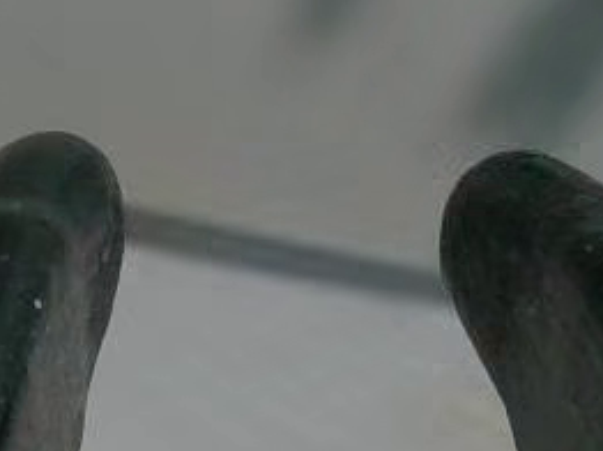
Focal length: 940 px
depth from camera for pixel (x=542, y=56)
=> approximately 16.3 centimetres
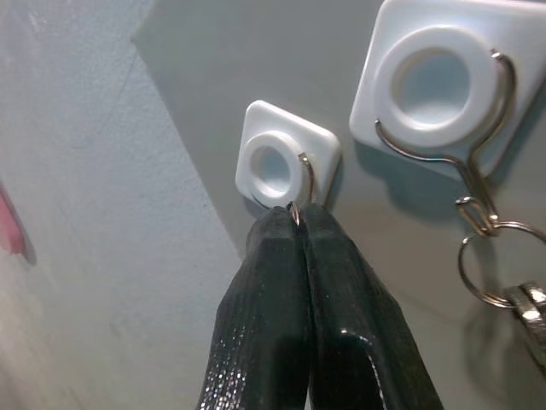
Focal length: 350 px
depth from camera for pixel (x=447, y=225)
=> approximately 9.2 centimetres
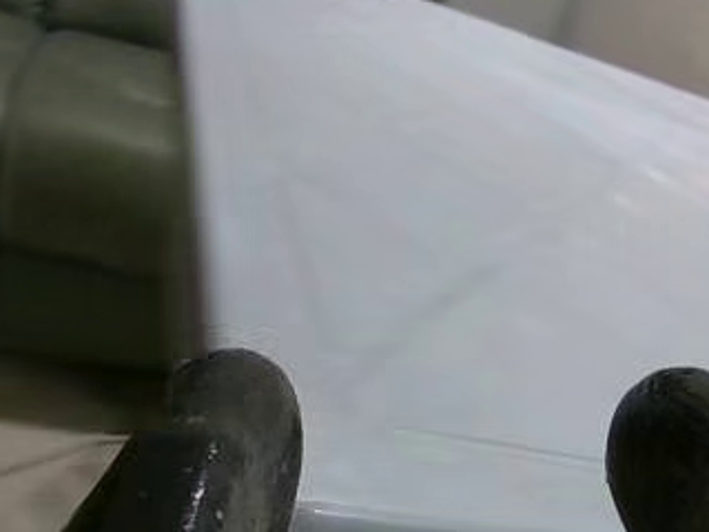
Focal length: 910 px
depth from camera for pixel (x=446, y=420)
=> approximately 24.9 centimetres
